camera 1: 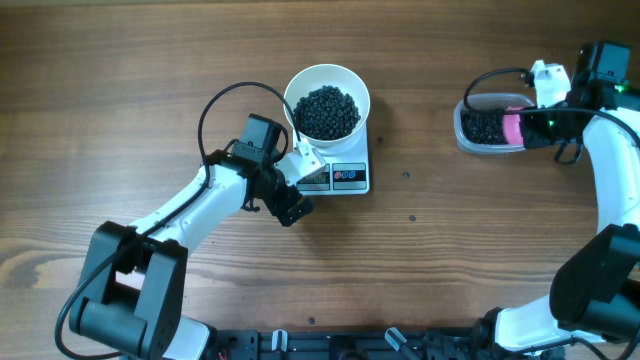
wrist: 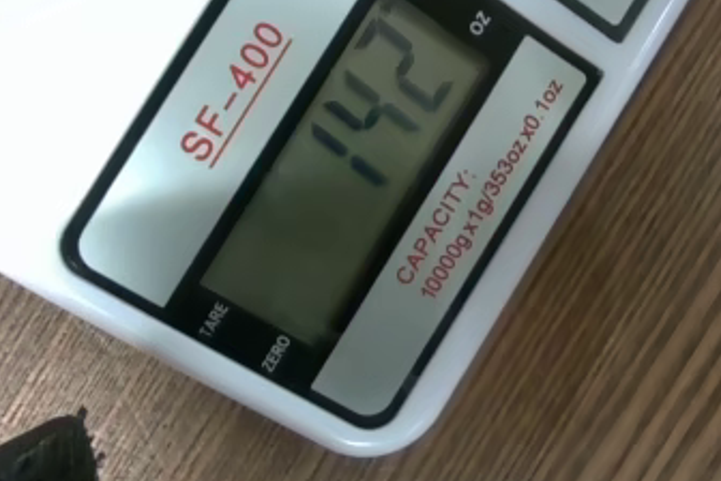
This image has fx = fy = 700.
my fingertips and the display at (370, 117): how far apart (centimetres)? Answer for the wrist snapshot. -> 5.0
